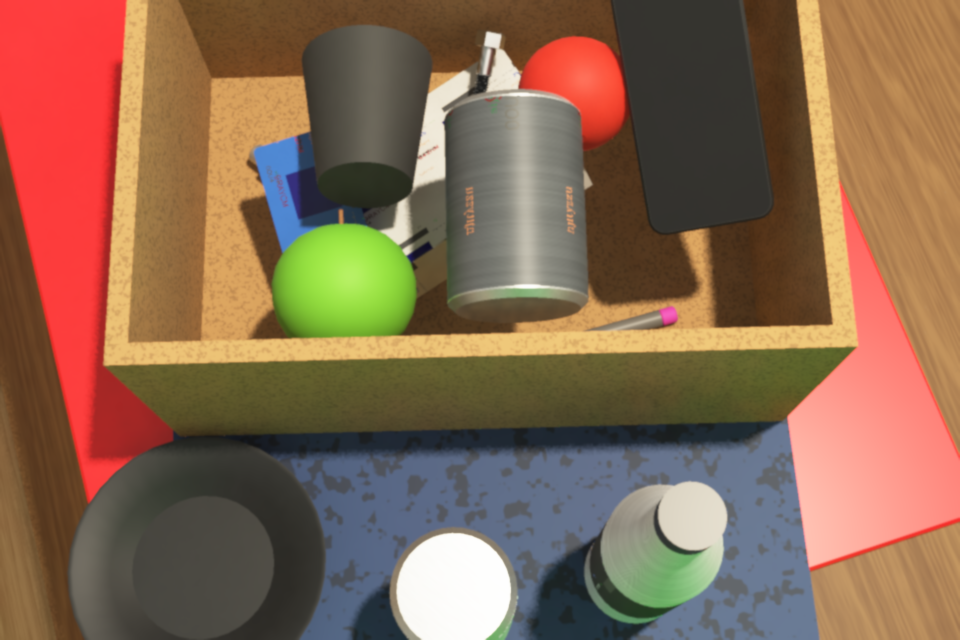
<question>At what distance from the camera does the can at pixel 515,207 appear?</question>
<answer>64.6 cm</answer>
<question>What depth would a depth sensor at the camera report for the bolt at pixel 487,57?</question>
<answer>77.7 cm</answer>
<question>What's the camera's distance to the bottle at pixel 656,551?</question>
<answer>59.6 cm</answer>
